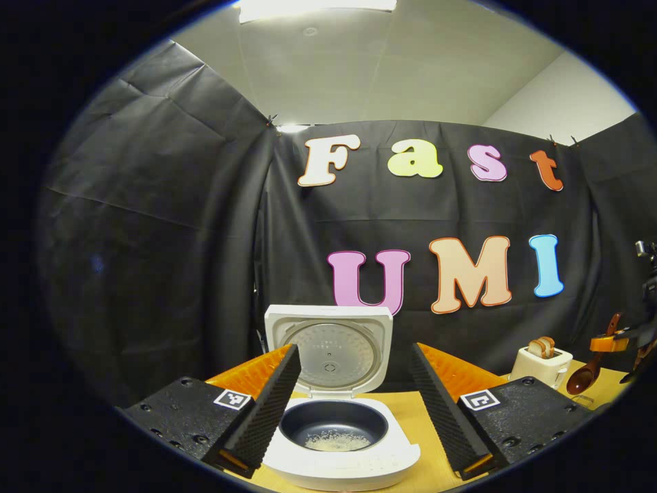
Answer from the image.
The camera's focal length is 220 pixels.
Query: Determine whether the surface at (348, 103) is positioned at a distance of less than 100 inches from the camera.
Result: yes
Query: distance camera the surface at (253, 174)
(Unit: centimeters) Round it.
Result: 86 centimeters
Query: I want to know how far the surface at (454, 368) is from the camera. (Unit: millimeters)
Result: 91 millimeters
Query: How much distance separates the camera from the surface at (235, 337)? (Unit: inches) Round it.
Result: 26 inches
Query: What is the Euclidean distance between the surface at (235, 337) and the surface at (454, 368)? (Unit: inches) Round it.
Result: 30 inches
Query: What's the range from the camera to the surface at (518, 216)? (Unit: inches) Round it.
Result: 23 inches
